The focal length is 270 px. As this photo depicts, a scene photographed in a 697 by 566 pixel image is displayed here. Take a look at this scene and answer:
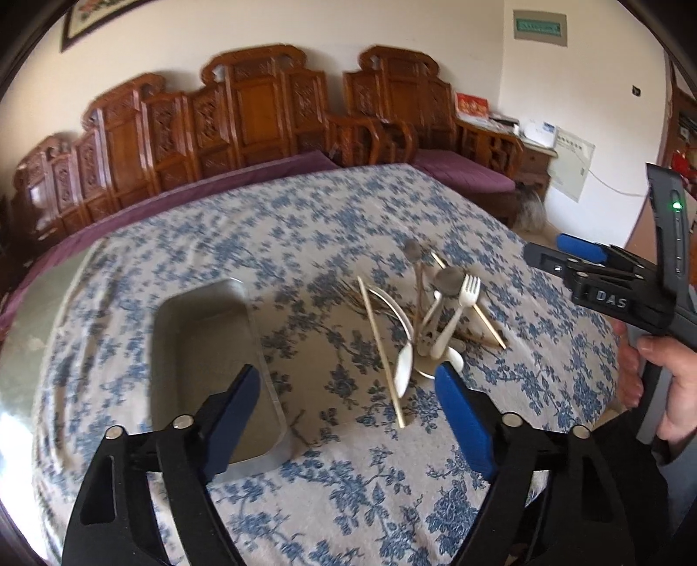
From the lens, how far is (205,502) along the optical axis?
0.042 metres

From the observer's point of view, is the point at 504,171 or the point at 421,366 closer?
the point at 421,366

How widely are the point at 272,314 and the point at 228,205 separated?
38.1 cm

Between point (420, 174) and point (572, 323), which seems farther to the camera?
point (420, 174)

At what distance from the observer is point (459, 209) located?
0.550m

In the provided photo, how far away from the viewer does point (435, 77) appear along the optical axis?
114.2cm

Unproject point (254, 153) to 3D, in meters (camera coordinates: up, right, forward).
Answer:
(0.689, -0.451, 1.104)

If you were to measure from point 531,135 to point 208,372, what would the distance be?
2.069 meters

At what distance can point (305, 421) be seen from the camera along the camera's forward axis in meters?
0.233

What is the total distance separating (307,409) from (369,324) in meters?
0.126

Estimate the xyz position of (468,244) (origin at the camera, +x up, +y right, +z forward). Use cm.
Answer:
(9.3, 21.8, 44.6)

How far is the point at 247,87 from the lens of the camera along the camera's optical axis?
3.011 ft

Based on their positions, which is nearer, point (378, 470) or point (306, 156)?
point (378, 470)

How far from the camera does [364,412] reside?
0.240 m

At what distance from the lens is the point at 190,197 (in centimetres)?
90.8

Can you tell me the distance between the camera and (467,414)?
0.268 ft

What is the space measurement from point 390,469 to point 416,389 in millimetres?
88

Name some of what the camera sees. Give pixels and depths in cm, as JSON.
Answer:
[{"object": "metal tray", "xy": [204, 348], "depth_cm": 28.4}]
